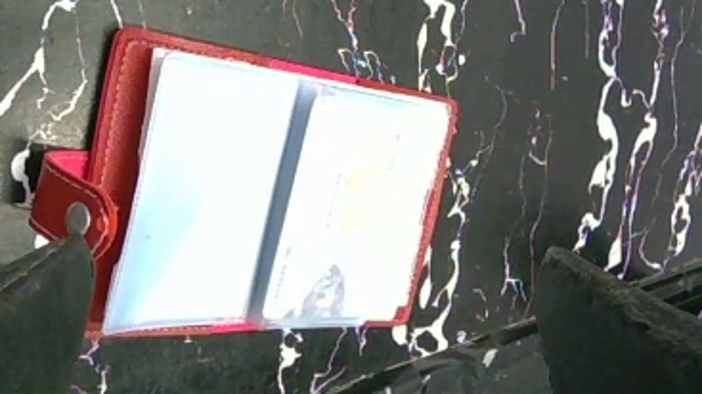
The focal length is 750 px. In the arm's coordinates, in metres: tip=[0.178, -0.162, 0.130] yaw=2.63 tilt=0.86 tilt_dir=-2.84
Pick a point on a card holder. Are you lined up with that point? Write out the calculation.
Card holder: at (85, 190)
Spot straight below the gripper: (92, 144)
Offset right in the image: about -0.014 m
Offset up in the image: about -0.004 m
Image right, in the arm's axes = (cos(yaw), sin(yaw)) = (cos(2.63), sin(2.63)) = (-0.872, 0.490)
Image up, in the arm's axes = (-sin(yaw), cos(yaw)) = (-0.490, -0.872)
Move = offset right * image right + offset up * image up = -0.014 * (-0.872, 0.490) + (-0.004) * (-0.490, -0.872) = (0.014, -0.003) m
Target = tip + move = (0.178, -0.162) + (0.014, -0.003) = (0.192, -0.165) m
Length of the move = sqrt(0.014^2 + (-0.003)^2) = 0.014 m
Lined up (within 0.02 m)? 0.014 < 0.02, so yes
